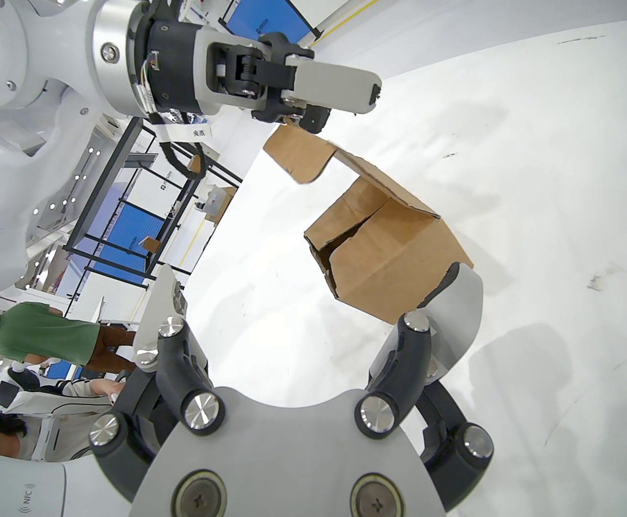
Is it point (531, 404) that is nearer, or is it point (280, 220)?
point (531, 404)

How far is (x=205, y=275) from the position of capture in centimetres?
60.6

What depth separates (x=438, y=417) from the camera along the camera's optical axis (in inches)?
2.96

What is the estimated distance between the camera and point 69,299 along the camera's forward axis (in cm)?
323.8

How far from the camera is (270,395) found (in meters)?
0.27

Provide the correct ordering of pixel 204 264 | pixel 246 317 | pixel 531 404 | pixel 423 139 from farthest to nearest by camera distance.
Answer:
pixel 204 264
pixel 246 317
pixel 423 139
pixel 531 404

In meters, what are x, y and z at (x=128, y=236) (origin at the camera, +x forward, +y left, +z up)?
(3.369, 2.492, 0.200)

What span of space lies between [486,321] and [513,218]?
81 mm

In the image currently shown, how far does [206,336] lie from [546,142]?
0.55m

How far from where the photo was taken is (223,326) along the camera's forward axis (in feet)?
1.40

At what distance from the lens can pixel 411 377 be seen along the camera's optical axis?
2.56 inches

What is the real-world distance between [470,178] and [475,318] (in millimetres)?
172

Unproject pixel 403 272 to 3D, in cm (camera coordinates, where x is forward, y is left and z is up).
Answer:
(14.6, -6.4, -1.5)

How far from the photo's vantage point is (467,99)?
235 mm

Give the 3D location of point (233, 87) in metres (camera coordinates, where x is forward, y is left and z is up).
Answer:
(0.140, 0.041, 0.099)

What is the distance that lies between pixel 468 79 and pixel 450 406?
32.8cm

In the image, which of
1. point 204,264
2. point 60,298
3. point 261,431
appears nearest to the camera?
point 261,431

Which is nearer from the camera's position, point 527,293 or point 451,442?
point 451,442

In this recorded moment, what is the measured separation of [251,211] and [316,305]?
0.34m

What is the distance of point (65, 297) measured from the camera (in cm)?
325.2

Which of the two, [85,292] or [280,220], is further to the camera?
[85,292]

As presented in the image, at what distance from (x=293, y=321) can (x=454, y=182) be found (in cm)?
23.3

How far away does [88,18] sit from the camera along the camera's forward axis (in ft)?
0.40
